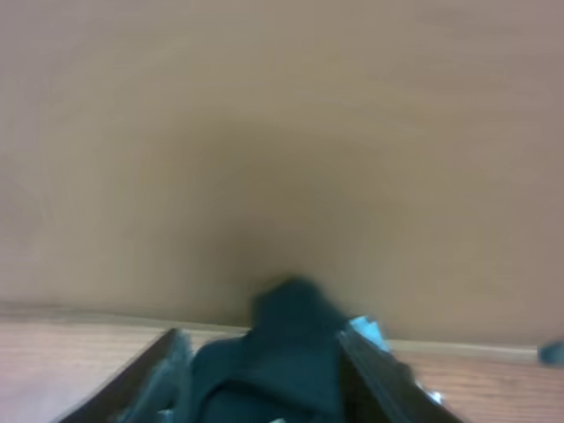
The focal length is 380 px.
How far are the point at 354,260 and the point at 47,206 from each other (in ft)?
0.849

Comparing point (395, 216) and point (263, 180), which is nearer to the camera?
point (263, 180)

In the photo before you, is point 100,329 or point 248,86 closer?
point 248,86

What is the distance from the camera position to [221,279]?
37.4 centimetres

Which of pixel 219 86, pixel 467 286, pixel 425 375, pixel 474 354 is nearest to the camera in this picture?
pixel 219 86

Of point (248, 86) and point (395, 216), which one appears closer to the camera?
point (248, 86)

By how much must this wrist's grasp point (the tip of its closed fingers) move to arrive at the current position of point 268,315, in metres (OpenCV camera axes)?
(-0.006, 0.052, 0.224)

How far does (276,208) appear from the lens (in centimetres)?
28.9

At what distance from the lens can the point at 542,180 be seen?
0.918 ft

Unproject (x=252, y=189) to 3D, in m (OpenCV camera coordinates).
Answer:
(-0.021, -0.015, 0.269)

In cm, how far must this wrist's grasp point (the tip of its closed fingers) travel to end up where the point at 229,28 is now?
14.3

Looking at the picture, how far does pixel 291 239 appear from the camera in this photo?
32.4cm

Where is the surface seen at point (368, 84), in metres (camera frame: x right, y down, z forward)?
(0.045, -0.067, 0.204)

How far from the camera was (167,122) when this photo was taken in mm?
215

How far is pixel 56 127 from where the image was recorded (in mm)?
212

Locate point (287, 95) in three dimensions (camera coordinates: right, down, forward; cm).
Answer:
(0.3, -6.2, 20.6)

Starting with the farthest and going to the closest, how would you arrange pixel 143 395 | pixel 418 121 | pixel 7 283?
pixel 7 283 → pixel 418 121 → pixel 143 395

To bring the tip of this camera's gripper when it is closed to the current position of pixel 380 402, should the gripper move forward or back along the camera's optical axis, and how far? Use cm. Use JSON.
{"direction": "back", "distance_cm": 2.9}

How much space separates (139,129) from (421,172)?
0.606ft

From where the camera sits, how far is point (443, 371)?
491 mm

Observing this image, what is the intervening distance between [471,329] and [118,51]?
1.694 feet

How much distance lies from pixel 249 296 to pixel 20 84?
0.946ft

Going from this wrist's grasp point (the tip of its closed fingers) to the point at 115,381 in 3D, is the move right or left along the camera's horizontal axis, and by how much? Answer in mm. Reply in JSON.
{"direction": "left", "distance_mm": 23}

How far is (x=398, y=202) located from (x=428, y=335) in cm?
30.2

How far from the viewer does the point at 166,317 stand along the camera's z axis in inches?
17.45

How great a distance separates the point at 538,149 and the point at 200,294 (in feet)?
1.039

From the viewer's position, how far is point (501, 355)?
52.9 cm
